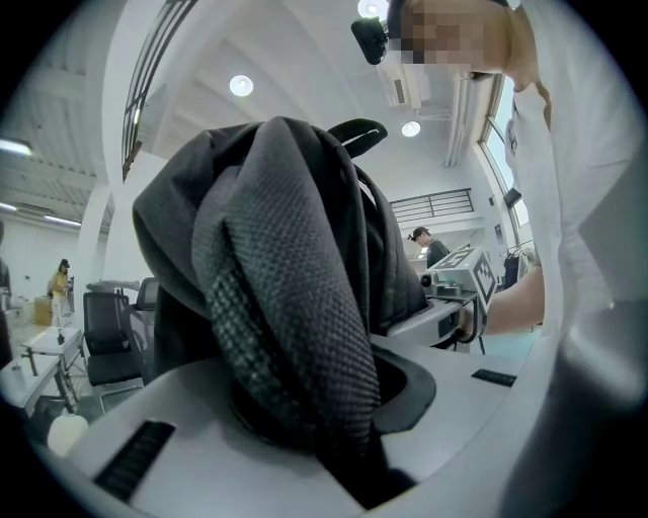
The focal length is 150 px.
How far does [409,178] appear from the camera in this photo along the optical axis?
4.092 meters

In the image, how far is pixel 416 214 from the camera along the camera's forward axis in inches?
159.01

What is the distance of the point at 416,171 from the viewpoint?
13.104 feet

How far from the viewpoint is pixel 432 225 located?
384.9cm

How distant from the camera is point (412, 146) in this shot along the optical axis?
3.498m

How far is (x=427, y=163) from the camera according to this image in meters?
3.841

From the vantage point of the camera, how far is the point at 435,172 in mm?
3810

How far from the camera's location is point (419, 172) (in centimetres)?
396.7
